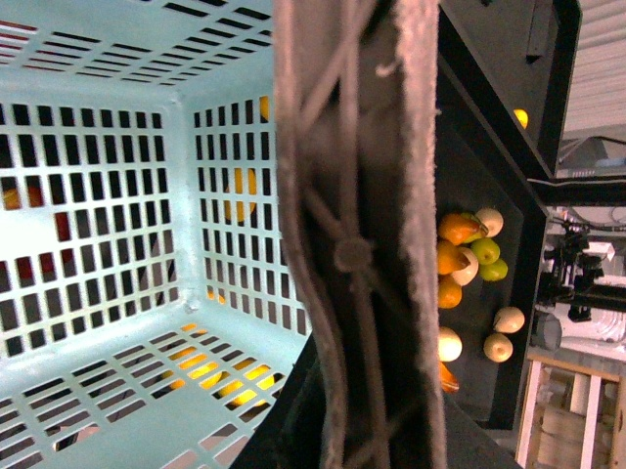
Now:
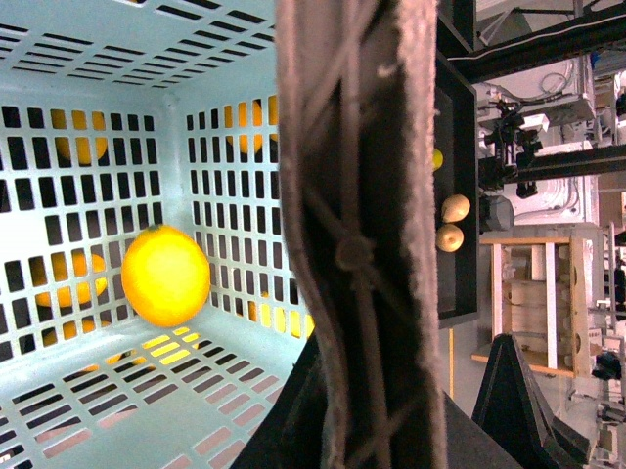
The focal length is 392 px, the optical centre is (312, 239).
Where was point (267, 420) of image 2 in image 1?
on the gripper
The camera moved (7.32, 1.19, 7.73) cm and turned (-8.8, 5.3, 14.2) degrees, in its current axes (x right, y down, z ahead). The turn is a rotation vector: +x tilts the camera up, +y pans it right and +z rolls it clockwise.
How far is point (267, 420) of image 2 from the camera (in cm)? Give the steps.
Match in image 1: it moves with the camera, so can't triangulate
Depth by eye ≈ 7.3 cm
